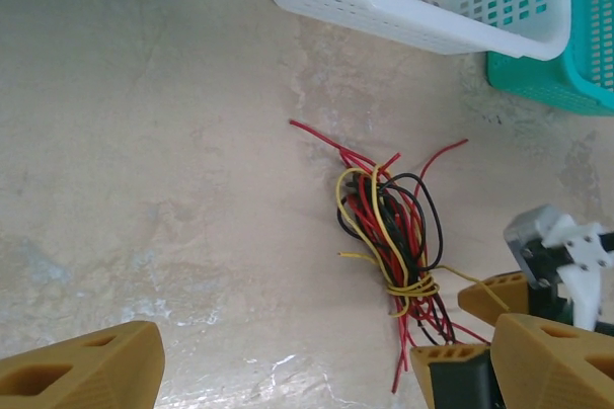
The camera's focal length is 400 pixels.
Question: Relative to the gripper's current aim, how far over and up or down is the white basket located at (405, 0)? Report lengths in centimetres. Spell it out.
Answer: Right five centimetres, up seven centimetres.

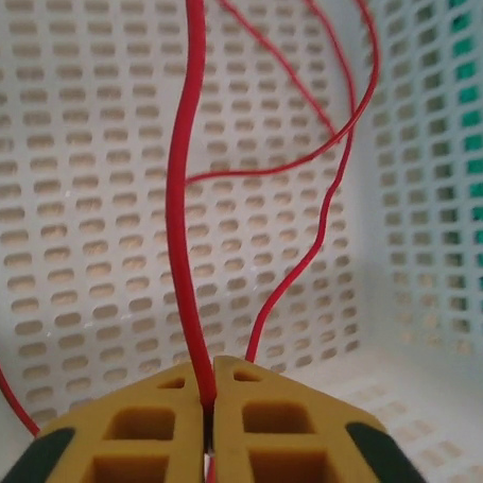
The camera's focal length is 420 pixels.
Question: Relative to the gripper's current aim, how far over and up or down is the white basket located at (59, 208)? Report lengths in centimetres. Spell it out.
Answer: Left six centimetres, up zero centimetres.

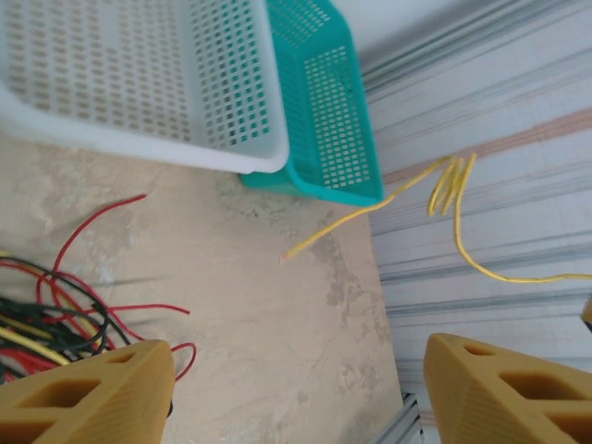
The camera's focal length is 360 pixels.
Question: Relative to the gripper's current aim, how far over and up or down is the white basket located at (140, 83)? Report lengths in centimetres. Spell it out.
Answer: Left sixteen centimetres, up four centimetres.

